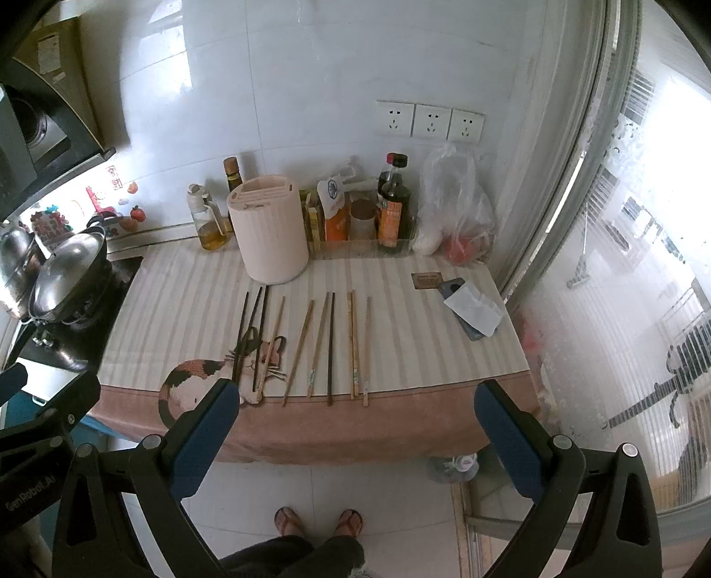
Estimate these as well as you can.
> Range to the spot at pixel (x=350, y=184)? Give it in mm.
657 mm.
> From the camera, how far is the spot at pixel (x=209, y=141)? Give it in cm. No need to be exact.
55 cm.
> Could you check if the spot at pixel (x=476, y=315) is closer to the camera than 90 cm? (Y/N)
Y.
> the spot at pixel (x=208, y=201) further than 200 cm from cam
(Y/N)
N.
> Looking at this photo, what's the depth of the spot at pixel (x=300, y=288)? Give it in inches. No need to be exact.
25 in.
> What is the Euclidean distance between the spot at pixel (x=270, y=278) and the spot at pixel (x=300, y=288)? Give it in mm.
71 mm.
